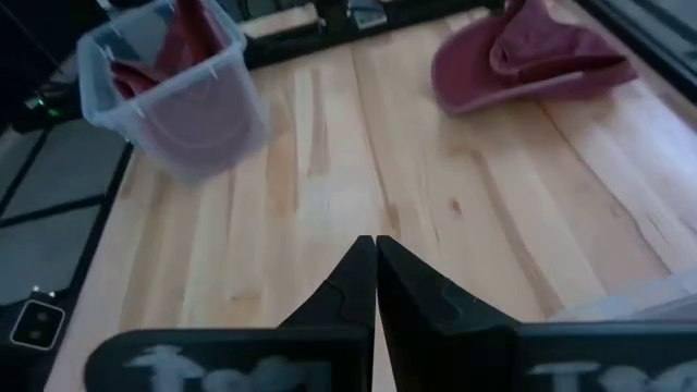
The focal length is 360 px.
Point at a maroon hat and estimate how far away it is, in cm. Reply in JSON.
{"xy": [518, 54], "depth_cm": 47.3}
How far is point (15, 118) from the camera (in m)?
0.670
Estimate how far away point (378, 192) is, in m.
0.411
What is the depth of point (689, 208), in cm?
32.0
